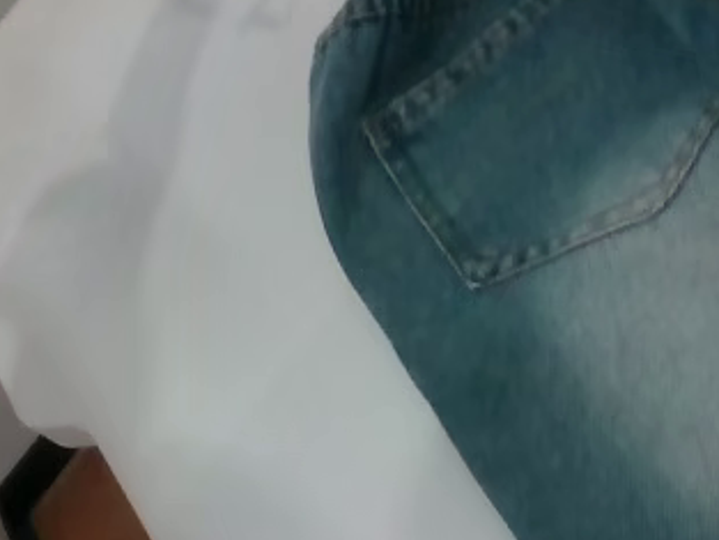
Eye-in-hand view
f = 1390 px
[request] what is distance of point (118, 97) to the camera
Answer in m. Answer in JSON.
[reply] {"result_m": 0.710}
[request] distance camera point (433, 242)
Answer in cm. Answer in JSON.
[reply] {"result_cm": 44.1}
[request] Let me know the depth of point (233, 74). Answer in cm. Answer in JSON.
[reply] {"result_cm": 63.0}
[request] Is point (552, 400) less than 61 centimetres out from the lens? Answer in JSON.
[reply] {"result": true}
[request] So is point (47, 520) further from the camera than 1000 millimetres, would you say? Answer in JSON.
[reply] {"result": true}
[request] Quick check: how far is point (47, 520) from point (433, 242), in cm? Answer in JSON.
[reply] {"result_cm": 167.4}
